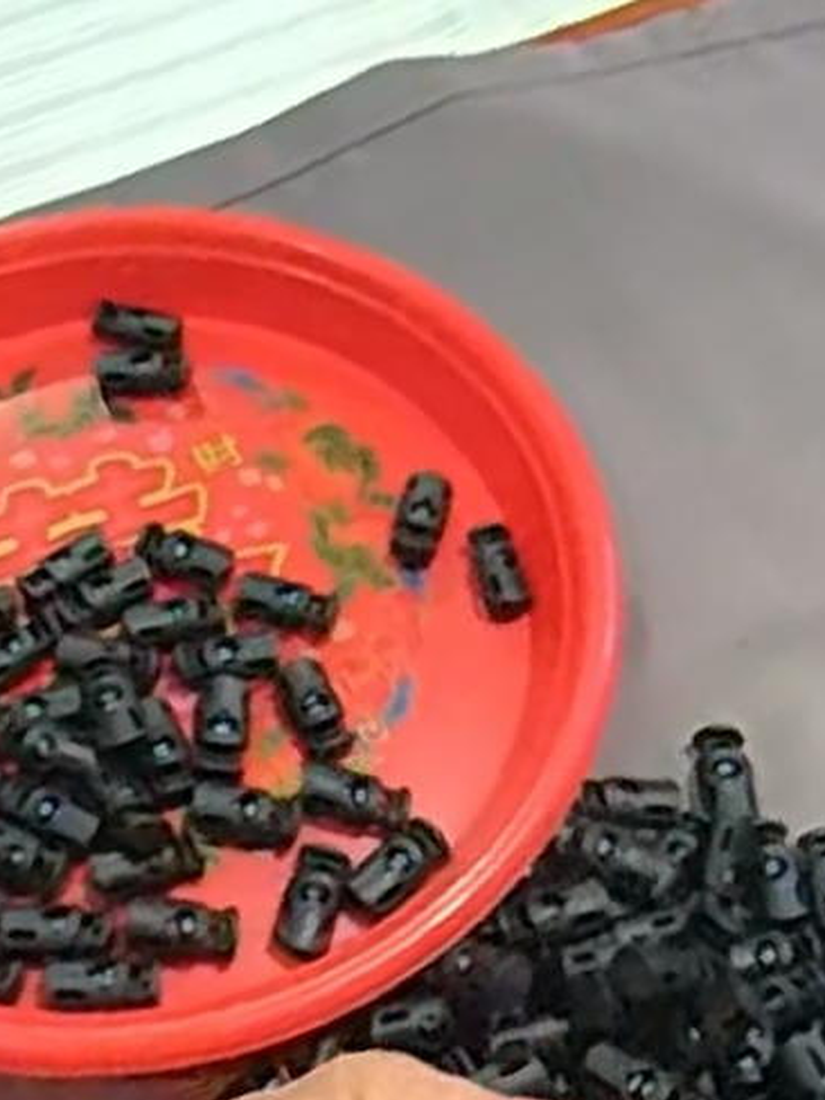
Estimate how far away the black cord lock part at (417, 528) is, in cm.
45.2
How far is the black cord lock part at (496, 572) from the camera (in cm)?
44.2
